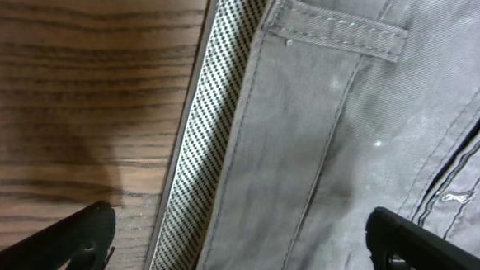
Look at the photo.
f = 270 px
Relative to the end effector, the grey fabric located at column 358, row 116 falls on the right.
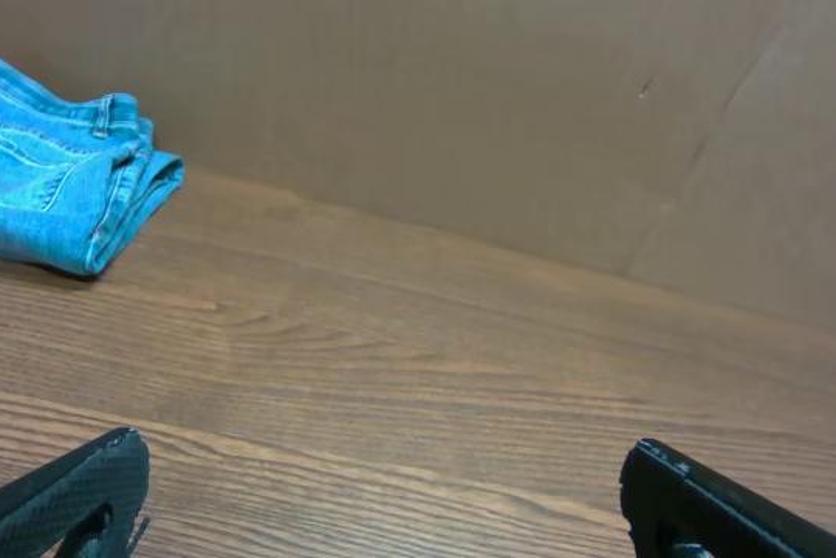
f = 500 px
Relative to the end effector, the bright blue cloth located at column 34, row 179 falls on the left.
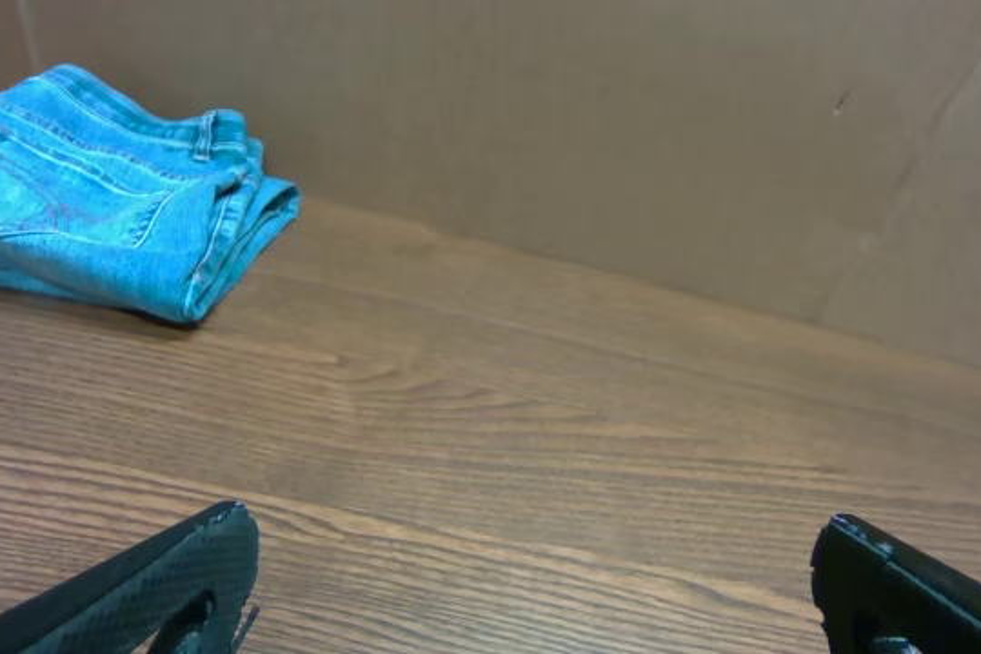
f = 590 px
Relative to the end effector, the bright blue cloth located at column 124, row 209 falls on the left.
